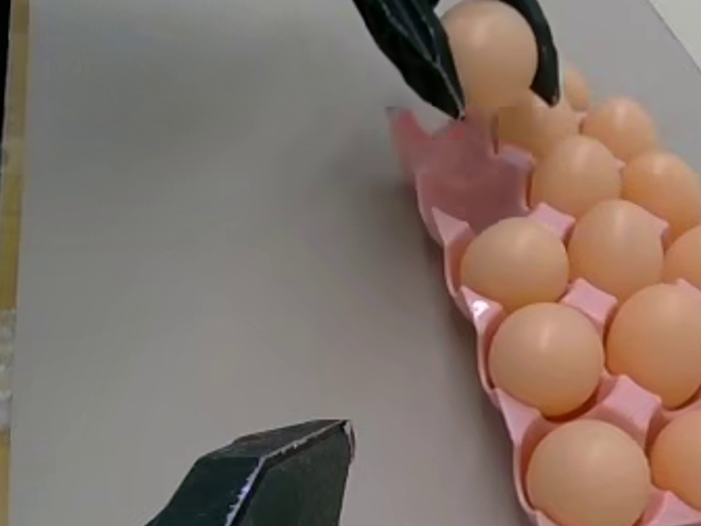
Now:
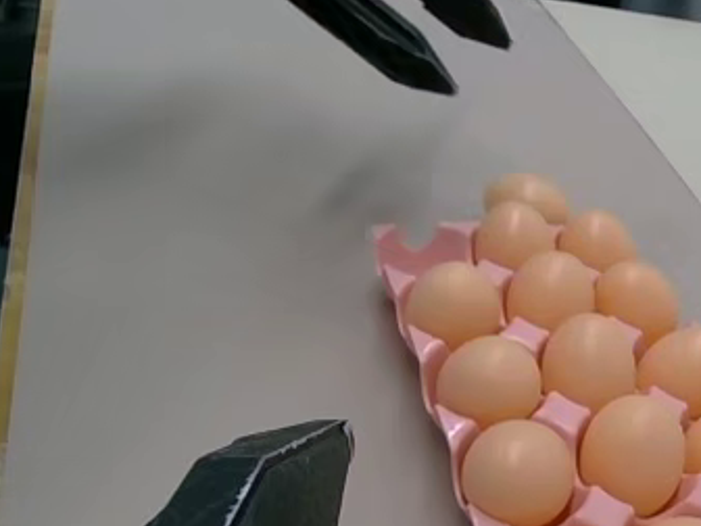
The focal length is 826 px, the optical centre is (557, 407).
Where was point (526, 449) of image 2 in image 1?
[555, 333]
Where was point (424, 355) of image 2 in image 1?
[447, 238]
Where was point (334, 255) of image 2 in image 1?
[348, 134]
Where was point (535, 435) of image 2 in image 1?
[563, 319]
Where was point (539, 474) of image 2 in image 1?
[567, 360]
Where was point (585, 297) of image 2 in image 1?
[611, 185]
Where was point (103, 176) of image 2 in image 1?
[101, 39]
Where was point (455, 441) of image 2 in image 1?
[482, 323]
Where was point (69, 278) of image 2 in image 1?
[71, 145]
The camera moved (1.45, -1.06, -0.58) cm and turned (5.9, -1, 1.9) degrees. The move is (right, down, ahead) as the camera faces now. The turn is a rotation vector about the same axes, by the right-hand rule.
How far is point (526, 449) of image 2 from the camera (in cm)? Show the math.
Same point in image 1: (555, 333)
Lens distortion: small
Without the rotation = (555, 333) rotated by (-5.9, 1, -1.9) degrees = (568, 418)
Parallax in x = 568 - 526 = 42 px
Pixels from centre = 568 - 557 = 11 px
Depth = (focal length * move right - pixels from centre * move ahead) / parallax = (826 * 1.45 - 11 * (-0.58)) / 42 = (1197.7 - (-6.38)) / 42 = 1204.08 / 42 = 28.7 cm
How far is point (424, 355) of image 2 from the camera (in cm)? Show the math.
Same point in image 1: (447, 238)
Lens distortion: small
Without the rotation = (447, 238) rotated by (-5.9, 1, -1.9) degrees = (459, 329)
Parallax in x = 459 - 424 = 35 px
Pixels from centre = 459 - 557 = -98 px
Depth = (focal length * move right - pixels from centre * move ahead) / parallax = (826 * 1.45 - (-98) * (-0.58)) / 35 = (1197.7 - 56.84) / 35 = 1140.86 / 35 = 32.6 cm
